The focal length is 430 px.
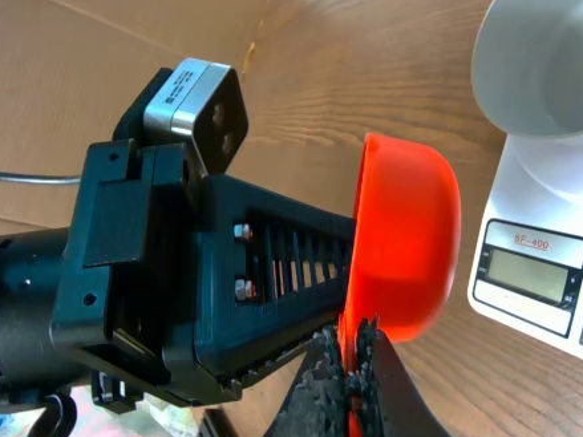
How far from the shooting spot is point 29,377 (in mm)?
142

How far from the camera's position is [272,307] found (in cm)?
13.4

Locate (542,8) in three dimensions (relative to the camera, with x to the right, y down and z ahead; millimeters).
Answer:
(142, -119, 227)

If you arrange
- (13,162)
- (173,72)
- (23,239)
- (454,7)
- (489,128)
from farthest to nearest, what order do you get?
1. (13,162)
2. (454,7)
3. (489,128)
4. (173,72)
5. (23,239)

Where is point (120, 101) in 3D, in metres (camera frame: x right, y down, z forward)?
(-0.317, -0.219, 0.839)

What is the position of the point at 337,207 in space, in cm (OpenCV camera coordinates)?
(5.3, -1.2, 47.4)

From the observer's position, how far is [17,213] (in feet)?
2.682

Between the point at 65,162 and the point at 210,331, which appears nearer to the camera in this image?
the point at 210,331

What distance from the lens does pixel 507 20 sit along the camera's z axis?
22.9cm

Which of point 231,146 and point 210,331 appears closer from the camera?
point 210,331

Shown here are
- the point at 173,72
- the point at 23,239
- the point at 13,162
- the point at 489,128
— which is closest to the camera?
the point at 23,239

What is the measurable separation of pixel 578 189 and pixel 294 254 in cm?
16.0

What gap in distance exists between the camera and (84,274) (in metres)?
0.114

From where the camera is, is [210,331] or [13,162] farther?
[13,162]

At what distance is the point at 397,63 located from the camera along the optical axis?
44.1 centimetres

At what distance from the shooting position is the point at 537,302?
9.21 inches

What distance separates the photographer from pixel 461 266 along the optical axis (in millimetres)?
308

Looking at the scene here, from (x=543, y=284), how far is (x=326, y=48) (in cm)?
47.5

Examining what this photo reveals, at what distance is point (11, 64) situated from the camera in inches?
30.16

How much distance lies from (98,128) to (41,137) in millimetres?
92

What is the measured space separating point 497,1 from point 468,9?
0.531 feet

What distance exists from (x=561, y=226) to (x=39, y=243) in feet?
0.806
